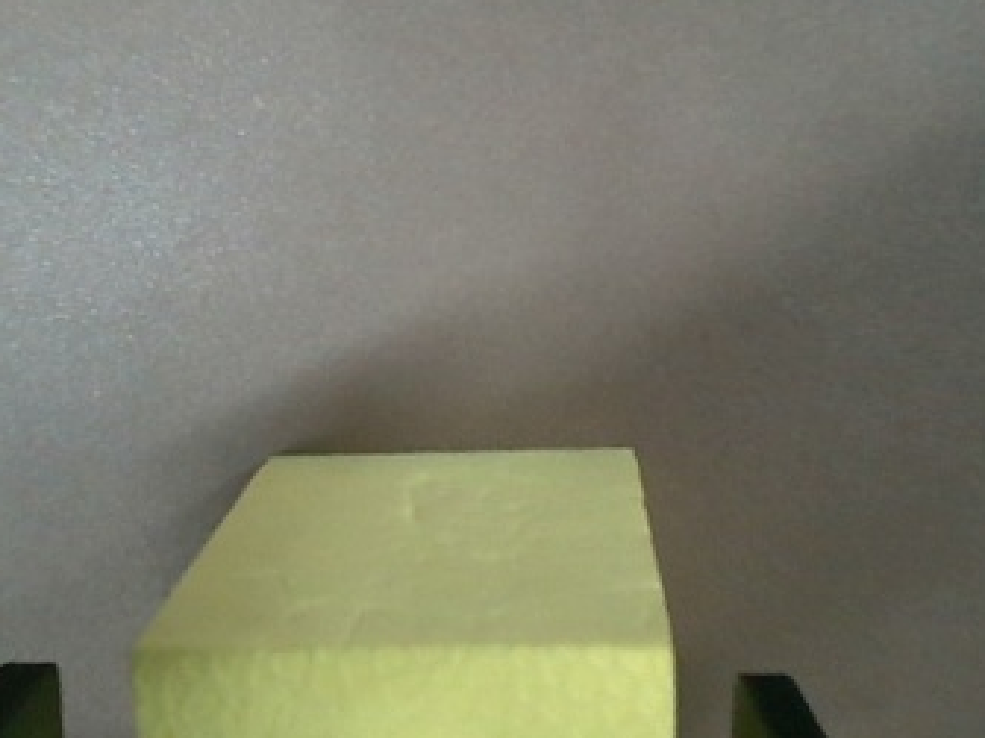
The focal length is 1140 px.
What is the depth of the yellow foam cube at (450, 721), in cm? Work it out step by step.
Physical span ≈ 5.9 cm
Opposite edges: (139, 721), (671, 721)
Apparent span = 671 − 139 = 532 px
Distance = focal length × physical span ÷ apparent span = 1140 × 5.9 ÷ 532 = 12.6 cm
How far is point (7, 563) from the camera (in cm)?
19.6
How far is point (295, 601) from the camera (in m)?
0.14
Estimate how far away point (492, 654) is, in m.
0.12
